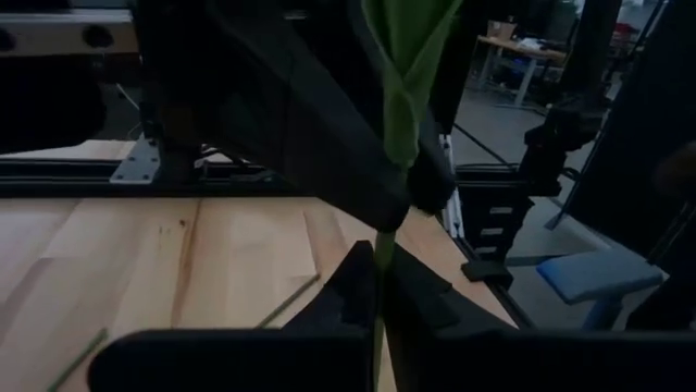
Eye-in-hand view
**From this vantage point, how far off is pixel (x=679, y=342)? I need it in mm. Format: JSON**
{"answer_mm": 35}

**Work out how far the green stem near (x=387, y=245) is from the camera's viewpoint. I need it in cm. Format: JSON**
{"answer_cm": 9.1}

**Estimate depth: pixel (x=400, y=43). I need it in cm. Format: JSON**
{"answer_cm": 7.2}

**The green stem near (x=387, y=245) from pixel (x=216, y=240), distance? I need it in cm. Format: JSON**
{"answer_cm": 36.3}

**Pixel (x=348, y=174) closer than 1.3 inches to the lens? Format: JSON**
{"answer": false}

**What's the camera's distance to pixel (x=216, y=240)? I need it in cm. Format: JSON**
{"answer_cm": 41.2}

